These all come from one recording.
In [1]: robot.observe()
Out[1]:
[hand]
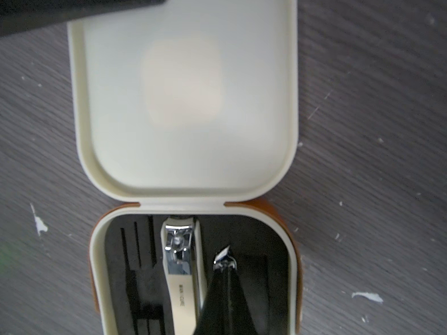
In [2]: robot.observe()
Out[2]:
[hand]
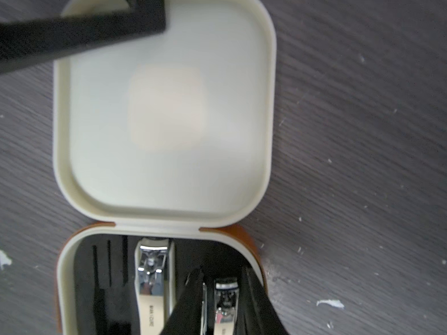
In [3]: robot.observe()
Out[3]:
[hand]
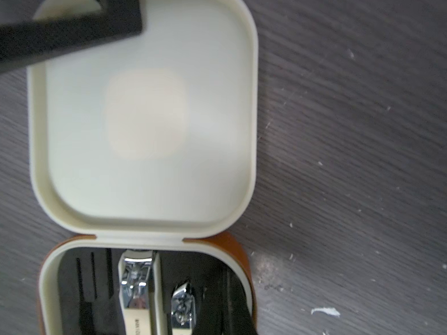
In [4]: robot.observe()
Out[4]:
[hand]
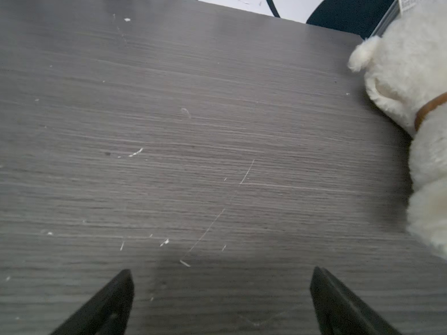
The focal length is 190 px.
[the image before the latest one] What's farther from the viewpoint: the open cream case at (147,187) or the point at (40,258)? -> point at (40,258)
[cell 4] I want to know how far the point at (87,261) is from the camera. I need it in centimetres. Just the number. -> 12
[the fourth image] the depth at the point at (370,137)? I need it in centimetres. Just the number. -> 21
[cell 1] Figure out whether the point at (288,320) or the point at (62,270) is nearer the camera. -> point at (288,320)
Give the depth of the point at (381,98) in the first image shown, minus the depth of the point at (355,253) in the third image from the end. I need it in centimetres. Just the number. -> -2
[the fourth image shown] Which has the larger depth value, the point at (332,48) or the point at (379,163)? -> point at (332,48)
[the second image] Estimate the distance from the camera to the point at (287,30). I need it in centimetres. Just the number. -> 9
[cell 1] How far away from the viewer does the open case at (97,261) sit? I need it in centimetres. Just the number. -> 11
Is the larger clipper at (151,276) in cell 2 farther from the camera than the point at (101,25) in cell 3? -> Yep.
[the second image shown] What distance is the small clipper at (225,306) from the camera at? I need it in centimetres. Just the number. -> 7
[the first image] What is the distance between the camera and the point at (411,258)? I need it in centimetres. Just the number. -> 9
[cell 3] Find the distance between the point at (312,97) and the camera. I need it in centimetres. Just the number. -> 9
